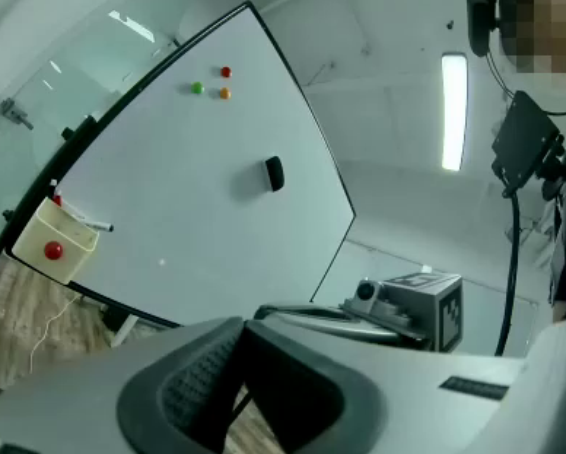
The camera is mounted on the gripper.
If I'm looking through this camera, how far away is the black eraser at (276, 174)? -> 67.0 centimeters
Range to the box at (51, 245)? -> 22.8 centimeters
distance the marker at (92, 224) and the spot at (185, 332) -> 41.6 centimeters
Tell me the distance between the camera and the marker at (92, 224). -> 33.7 centimeters
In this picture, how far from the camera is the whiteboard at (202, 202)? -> 54.1 centimeters
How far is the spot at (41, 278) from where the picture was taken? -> 108.6 centimeters
